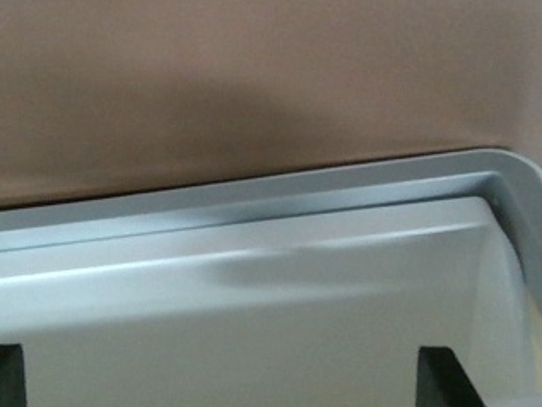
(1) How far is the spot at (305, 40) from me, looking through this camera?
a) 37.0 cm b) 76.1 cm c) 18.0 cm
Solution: c
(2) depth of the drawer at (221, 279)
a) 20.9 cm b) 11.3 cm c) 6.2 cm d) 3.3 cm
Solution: a
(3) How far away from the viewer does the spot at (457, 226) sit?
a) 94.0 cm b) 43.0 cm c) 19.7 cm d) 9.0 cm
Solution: c
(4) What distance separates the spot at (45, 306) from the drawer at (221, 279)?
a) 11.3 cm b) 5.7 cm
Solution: b
